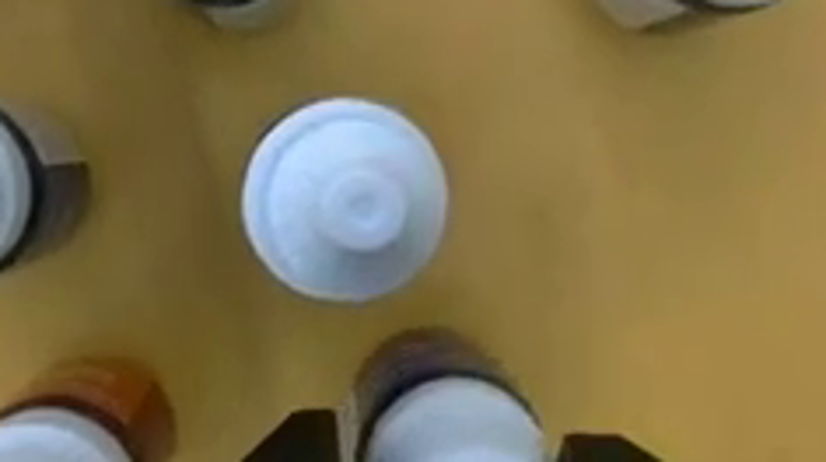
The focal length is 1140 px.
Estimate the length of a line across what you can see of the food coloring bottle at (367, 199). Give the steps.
True span ≈ 1.7 cm
Edges: (243, 199), (446, 199)
Span in pixels = 446 - 243 = 203 px
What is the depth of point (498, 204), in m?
0.13
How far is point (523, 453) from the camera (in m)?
0.10
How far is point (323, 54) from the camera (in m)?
0.13
